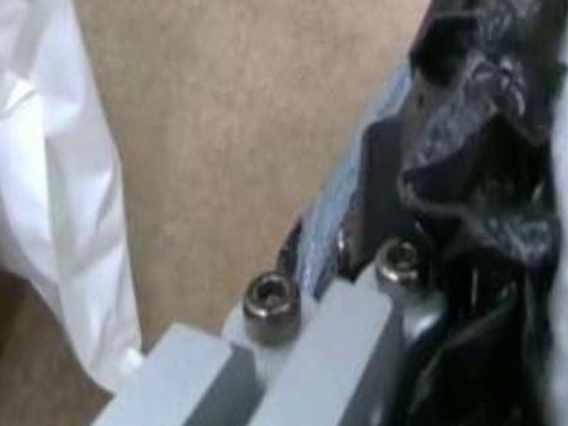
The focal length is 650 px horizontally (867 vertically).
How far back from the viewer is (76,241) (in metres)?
0.468

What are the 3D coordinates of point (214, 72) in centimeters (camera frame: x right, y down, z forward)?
(-7.4, -11.7, 74.6)

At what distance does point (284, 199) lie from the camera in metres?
0.661

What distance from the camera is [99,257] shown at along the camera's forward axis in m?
0.489

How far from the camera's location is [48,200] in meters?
0.441

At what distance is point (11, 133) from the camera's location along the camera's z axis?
16.72 inches

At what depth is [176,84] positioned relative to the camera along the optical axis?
0.731 m

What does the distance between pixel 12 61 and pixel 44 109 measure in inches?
1.29

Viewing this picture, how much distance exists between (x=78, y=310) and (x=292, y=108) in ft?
1.049

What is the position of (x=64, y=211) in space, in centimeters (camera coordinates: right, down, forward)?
(-13.6, -0.3, 45.4)

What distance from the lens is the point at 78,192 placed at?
0.463 meters

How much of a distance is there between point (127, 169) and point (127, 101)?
0.073m

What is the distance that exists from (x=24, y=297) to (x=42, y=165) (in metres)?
0.180

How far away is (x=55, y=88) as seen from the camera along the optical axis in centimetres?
43.4

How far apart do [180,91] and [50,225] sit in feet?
0.996

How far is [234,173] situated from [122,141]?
0.112 m

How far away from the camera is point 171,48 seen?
0.761 m

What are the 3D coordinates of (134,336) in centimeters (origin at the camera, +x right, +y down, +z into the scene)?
(-10.8, 6.8, 53.4)
